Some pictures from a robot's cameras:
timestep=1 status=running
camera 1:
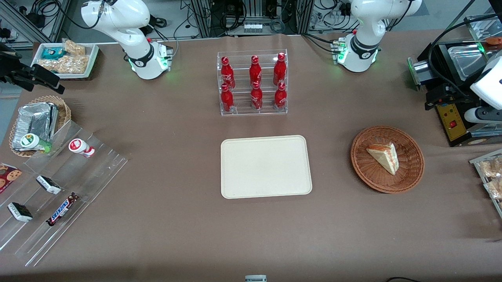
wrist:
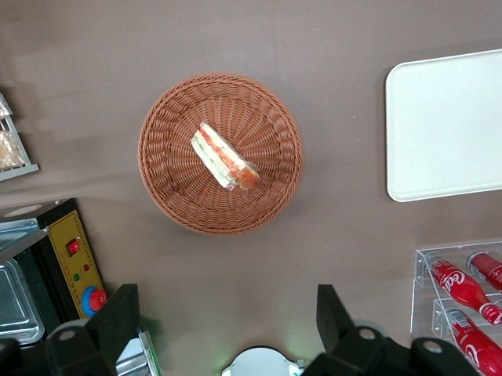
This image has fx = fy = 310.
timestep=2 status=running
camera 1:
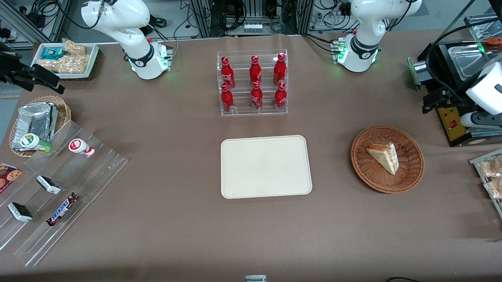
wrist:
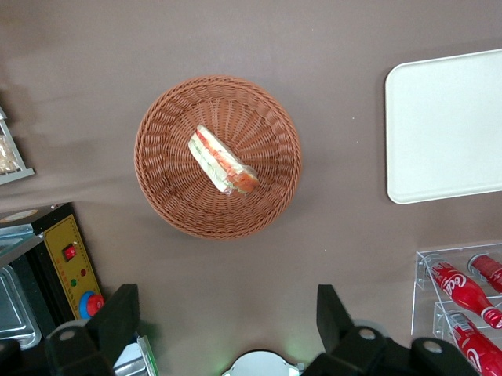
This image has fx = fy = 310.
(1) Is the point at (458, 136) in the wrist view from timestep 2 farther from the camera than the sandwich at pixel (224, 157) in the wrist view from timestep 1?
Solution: yes
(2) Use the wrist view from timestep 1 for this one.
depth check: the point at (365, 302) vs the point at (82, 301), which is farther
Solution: the point at (365, 302)
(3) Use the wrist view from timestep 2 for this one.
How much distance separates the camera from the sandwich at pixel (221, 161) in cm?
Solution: 48.6 centimeters
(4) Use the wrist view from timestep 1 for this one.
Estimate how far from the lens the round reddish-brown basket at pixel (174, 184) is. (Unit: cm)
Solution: 59.5 centimeters
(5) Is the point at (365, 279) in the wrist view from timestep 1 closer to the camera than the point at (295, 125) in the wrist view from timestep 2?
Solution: no
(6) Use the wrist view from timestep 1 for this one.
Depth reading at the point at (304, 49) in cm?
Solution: 54.3 centimeters
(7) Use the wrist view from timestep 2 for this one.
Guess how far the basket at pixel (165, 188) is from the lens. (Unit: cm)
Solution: 58.0 centimeters
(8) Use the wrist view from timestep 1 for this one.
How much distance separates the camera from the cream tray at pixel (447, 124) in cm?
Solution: 57.9 centimeters
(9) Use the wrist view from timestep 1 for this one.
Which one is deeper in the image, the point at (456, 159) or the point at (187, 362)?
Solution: the point at (187, 362)
